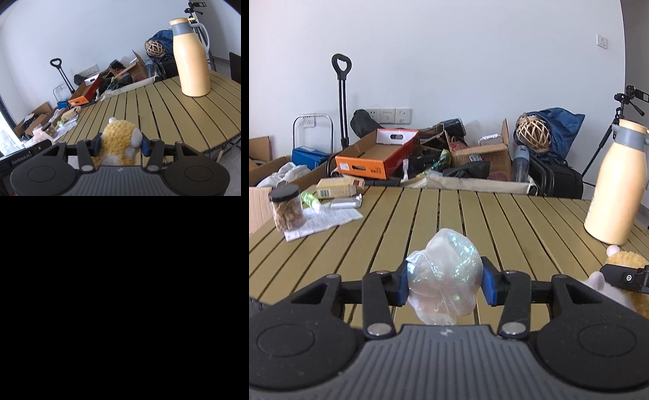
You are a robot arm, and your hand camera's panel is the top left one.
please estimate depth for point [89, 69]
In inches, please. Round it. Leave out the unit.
49

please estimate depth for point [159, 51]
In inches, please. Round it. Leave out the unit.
36

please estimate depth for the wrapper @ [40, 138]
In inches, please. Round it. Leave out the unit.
7

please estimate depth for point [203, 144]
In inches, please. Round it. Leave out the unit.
9

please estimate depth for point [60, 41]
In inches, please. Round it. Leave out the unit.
42

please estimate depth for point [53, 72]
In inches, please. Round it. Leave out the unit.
50

